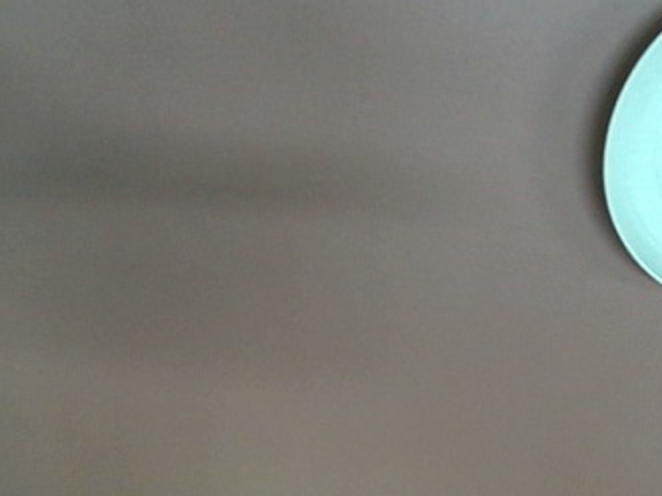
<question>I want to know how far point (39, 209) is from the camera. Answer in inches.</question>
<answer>22.3 inches</answer>
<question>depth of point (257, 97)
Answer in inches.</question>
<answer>20.3 inches</answer>
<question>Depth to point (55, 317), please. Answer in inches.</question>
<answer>23.6 inches</answer>
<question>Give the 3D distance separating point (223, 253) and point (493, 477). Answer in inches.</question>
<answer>11.1 inches</answer>
